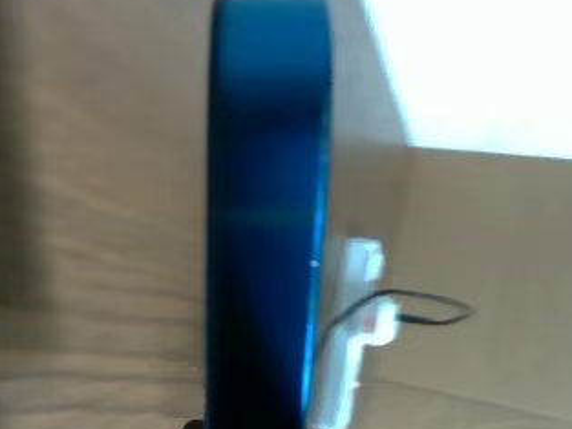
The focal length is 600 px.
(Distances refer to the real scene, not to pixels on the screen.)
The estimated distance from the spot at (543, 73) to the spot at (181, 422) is 556 millimeters.
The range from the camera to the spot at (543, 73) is 663 millimeters.
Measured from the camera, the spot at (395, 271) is 1038 millimeters away.
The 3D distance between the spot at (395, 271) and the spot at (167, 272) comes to 815 millimeters.
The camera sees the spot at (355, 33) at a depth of 532 millimeters.
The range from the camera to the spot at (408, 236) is 1041 millimeters.
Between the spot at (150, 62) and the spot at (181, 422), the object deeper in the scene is the spot at (181, 422).
